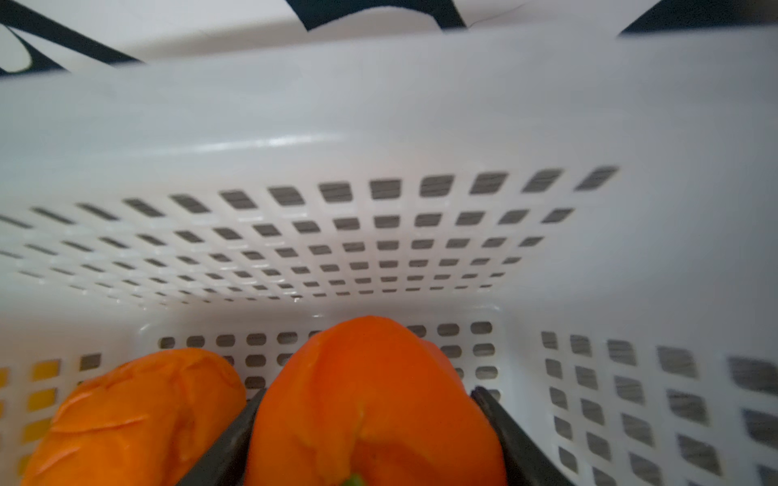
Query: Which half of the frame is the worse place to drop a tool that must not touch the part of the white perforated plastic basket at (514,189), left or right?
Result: right
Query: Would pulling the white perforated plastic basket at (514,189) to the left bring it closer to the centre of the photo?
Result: yes
